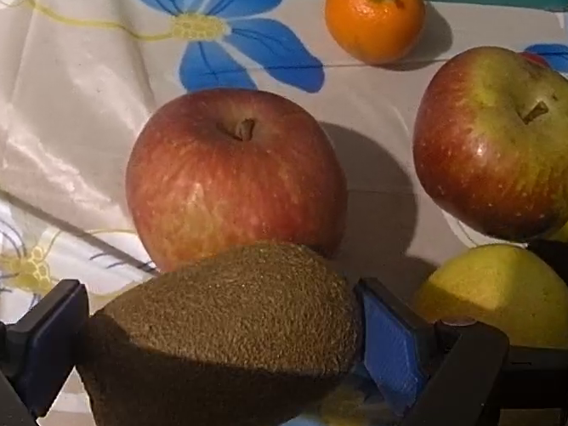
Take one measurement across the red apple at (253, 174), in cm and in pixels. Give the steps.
True size ≈ 6.0 cm
Endpoints: (126, 185), (340, 167)
Apparent size = sqrt((340 - 126)^2 + (185 - 167)^2) = 215 px
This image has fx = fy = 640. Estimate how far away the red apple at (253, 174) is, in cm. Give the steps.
Distance from the camera = focal length * true size / apparent size = 640 * 6.0 / 215 = 17.9 cm
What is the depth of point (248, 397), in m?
0.116
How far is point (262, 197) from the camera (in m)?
0.162
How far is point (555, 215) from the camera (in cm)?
18.7
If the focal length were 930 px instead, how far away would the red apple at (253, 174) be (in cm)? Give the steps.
Distance from the camera = focal length * true size / apparent size = 930 * 6.0 / 215 = 26.0 cm
